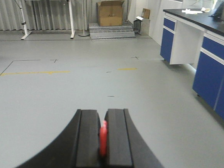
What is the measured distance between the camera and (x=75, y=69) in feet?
8.536

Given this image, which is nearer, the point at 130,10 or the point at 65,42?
the point at 65,42

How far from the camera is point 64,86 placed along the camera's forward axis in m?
2.183

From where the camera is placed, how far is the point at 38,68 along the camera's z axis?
2.622 m

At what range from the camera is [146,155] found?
80 mm

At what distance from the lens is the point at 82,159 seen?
7.9 cm

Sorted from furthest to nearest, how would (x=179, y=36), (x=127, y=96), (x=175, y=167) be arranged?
(x=179, y=36)
(x=127, y=96)
(x=175, y=167)

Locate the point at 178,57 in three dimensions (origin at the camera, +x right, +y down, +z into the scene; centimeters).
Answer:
(87.3, -35.2, 254.5)

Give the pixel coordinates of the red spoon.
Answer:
(103, 138)

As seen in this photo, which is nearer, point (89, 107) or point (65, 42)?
point (89, 107)

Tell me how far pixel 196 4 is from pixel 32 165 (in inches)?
116.25

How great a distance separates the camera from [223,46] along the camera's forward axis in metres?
1.526

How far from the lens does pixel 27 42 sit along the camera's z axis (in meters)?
3.681

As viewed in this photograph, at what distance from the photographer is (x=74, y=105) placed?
1.867 metres

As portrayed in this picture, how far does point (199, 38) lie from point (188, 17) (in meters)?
0.477

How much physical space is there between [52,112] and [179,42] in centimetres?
173.1

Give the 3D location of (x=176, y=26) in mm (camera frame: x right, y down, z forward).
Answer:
(778, -699, 2331)

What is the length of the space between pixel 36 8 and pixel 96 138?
4.790 meters
